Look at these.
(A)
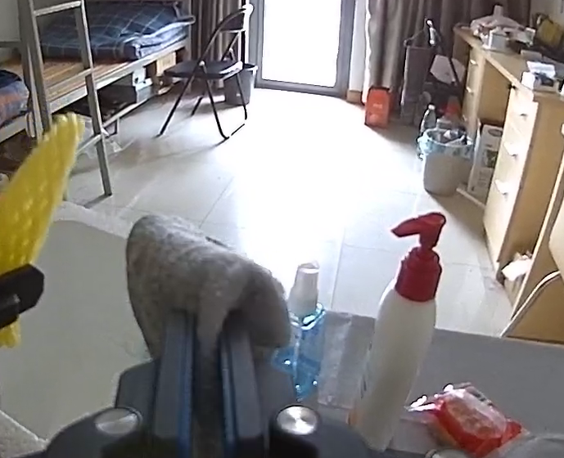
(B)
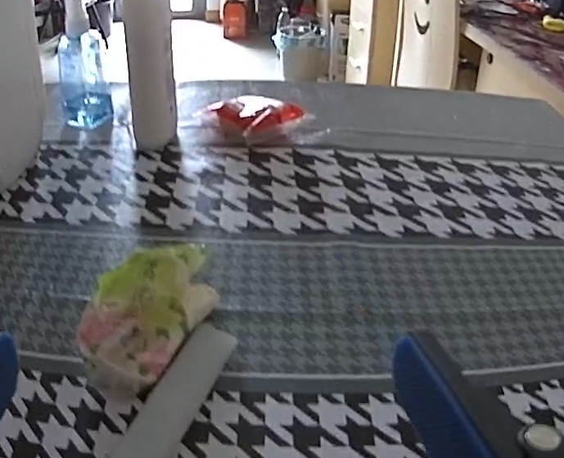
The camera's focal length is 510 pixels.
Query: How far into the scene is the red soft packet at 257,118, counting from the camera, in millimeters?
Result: 409mm
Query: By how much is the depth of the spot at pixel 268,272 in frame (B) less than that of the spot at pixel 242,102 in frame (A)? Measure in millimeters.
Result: 3001mm
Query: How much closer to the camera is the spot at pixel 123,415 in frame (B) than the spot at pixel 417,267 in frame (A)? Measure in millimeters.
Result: 90mm
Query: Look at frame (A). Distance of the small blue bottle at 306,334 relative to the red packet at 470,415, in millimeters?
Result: 156mm
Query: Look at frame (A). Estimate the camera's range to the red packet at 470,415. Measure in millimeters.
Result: 371mm
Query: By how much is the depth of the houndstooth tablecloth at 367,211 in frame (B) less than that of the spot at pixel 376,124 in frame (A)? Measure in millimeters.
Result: 2981mm
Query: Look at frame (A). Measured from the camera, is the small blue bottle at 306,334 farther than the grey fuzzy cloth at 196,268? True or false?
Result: True
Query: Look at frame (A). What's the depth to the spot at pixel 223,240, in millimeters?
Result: 2010mm
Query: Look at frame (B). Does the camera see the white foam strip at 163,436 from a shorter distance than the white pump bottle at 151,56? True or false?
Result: True
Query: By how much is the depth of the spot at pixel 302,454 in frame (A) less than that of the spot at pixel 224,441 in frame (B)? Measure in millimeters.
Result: 129mm
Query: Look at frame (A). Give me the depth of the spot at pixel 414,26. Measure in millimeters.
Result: 3280mm
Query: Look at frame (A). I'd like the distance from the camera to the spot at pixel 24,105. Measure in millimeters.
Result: 1764mm
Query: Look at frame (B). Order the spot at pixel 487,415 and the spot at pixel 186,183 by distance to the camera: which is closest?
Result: The spot at pixel 487,415
